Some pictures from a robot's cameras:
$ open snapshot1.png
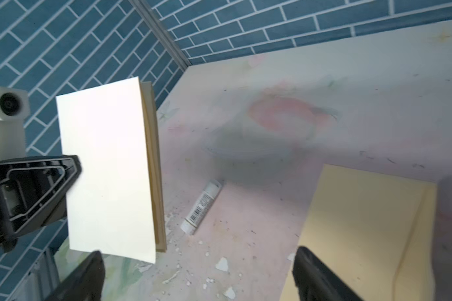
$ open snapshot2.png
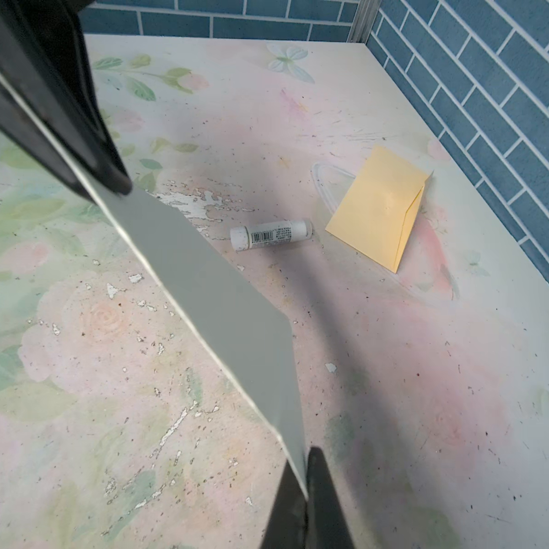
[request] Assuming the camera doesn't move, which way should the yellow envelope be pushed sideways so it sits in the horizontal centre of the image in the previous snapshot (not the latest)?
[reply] left
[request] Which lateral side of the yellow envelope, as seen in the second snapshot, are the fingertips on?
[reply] left
